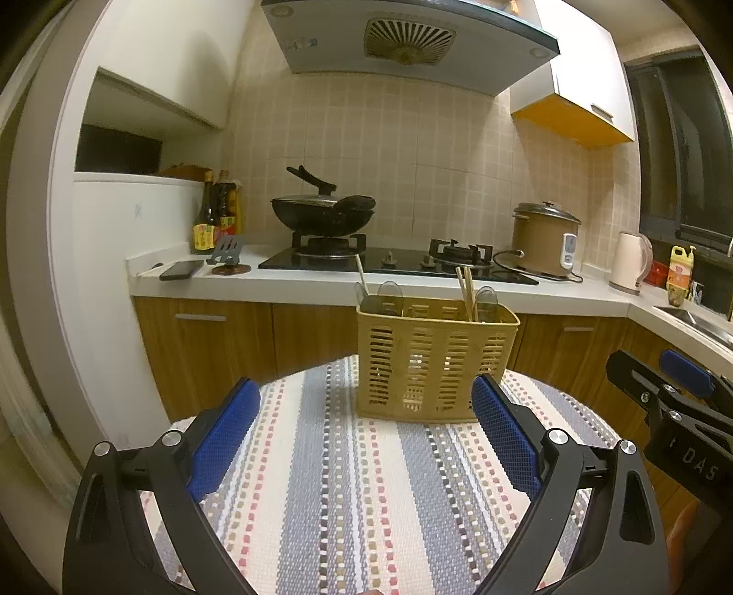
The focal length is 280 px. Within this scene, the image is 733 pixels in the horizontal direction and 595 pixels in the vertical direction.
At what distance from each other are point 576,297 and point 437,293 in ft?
1.322

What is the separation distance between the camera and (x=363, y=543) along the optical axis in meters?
0.178

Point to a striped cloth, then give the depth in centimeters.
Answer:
(344,481), 24.7 centimeters

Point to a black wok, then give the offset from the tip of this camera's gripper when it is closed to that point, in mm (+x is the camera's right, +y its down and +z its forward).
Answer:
[323,213], offset (-109, -263, 553)

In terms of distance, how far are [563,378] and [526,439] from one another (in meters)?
0.854

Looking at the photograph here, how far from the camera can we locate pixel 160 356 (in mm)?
590

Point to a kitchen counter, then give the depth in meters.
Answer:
(321, 284), 0.544 meters

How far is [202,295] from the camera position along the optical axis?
535 millimetres

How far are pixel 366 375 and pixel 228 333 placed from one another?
1.303 feet

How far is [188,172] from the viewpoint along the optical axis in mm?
789

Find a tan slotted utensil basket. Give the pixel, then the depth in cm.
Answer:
(435,362), 30.5 cm

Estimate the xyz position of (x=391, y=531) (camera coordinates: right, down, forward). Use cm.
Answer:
(2.2, 20.5, 19.1)

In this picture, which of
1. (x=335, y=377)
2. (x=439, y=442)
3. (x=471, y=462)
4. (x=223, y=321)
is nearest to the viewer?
(x=471, y=462)

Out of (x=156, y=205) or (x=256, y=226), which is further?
(x=256, y=226)

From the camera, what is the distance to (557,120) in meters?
0.826

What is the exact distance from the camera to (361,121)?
951 mm

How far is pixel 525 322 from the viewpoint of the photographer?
2.006 feet

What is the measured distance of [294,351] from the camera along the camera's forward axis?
1.984ft

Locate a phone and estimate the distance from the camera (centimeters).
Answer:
[181,270], 52.8 centimeters

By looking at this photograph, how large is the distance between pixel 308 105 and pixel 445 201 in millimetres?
690

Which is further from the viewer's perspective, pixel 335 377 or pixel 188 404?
pixel 188 404

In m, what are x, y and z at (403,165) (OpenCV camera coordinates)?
(0.146, -0.547, 1.016)
